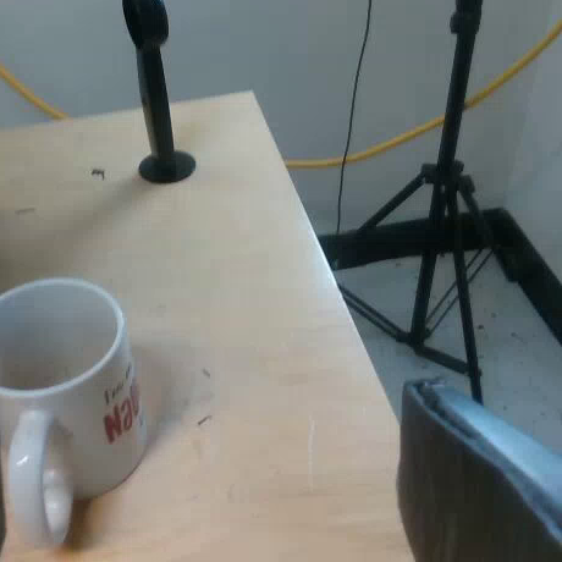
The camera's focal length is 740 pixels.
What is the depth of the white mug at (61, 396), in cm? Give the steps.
True size ≈ 12.1 cm
Edge pixels: (25, 284), (93, 494)
Apparent size = √((93 − 25)² + (494 − 284)²) = 221 px
Depth = focal length × true size / apparent size = 740 × 12.1 / 221 = 40.5 cm
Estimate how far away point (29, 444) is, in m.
0.34
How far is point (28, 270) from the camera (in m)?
0.57
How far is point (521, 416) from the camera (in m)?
1.42
